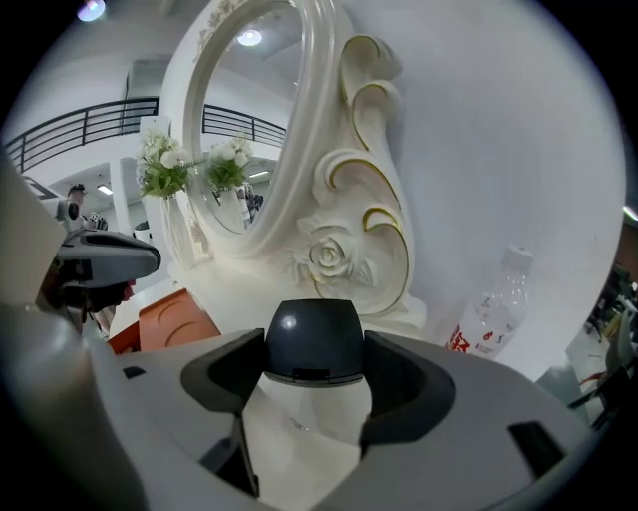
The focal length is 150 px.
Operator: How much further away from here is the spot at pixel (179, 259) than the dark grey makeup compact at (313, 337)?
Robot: 24.8 cm
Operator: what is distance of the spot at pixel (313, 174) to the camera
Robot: 14.6 cm
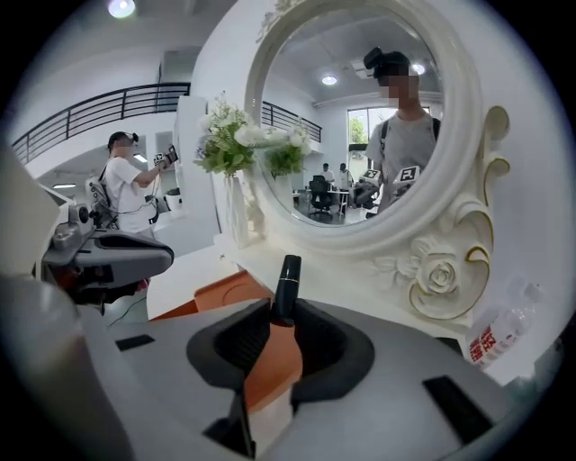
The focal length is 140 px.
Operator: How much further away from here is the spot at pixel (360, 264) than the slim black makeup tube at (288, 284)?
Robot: 10.3 cm
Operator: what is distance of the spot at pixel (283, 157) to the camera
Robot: 39.7 cm
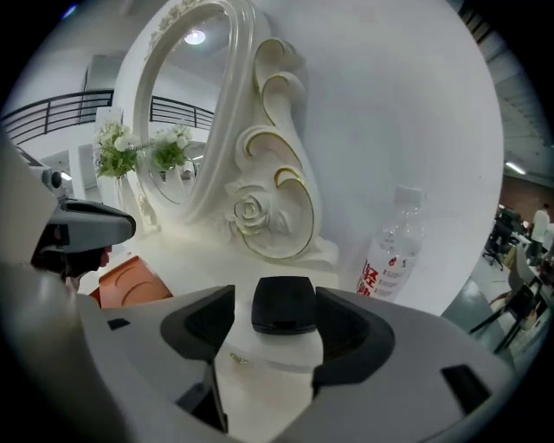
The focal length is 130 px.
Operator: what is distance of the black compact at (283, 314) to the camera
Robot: 10.6 cm
